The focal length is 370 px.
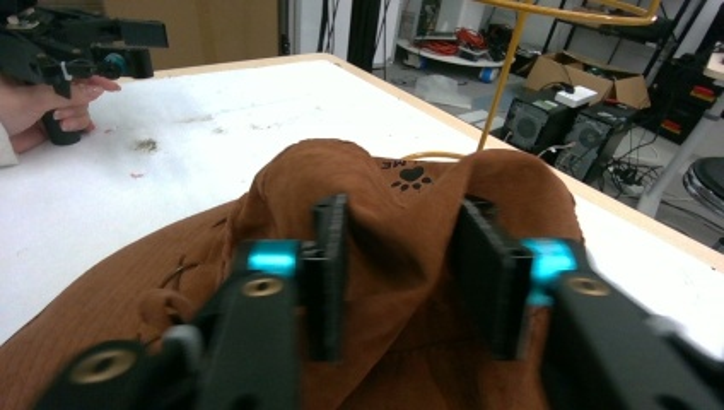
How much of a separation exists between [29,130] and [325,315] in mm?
409

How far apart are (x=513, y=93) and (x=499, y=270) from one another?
2906 millimetres

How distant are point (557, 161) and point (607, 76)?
1.147 metres

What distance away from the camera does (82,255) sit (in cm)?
25.5

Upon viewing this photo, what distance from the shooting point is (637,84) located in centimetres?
222.5

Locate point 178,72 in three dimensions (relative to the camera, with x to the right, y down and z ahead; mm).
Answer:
(-274, -196, 550)

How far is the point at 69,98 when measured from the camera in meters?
0.314

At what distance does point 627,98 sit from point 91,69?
8.659 ft

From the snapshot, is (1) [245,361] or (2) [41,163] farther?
(2) [41,163]

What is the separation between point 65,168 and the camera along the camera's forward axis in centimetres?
32.9

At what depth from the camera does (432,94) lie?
237.4 centimetres

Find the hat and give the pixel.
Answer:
(280,183)

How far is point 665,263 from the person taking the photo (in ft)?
1.046

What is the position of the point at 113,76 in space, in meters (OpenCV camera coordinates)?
(-0.194, -0.100, 0.288)

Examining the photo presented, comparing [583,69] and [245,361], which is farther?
[583,69]

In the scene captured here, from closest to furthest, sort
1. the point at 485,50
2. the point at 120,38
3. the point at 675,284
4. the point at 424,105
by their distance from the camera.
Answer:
the point at 675,284, the point at 120,38, the point at 424,105, the point at 485,50

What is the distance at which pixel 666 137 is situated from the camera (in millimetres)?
2292

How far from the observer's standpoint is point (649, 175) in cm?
174.2
